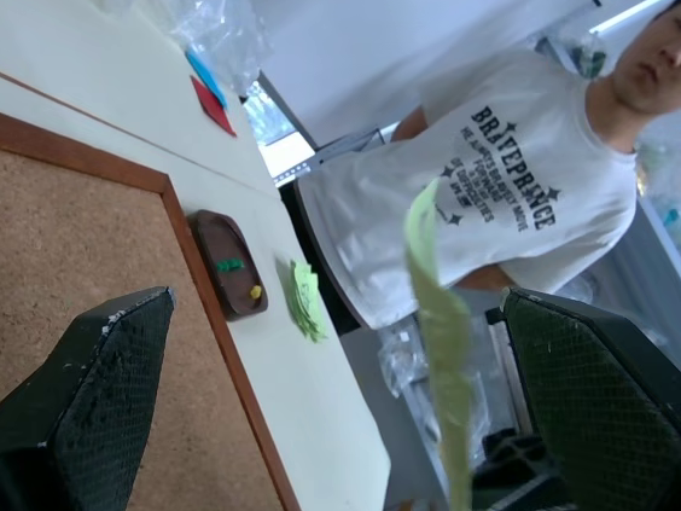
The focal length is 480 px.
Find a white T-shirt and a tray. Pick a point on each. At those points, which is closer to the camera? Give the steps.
White T-shirt: pixel (488, 208), depth ≈ 85.9 cm
Tray: pixel (211, 236), depth ≈ 35.9 cm
Comparison: 35.9 < 85.9
Closer: tray
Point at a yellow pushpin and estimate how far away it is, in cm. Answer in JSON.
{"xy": [255, 291], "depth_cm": 38.9}
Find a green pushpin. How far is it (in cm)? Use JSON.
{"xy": [228, 266], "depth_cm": 36.3}
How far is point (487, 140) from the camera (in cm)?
85.5
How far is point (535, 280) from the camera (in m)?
0.92
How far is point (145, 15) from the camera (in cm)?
43.4
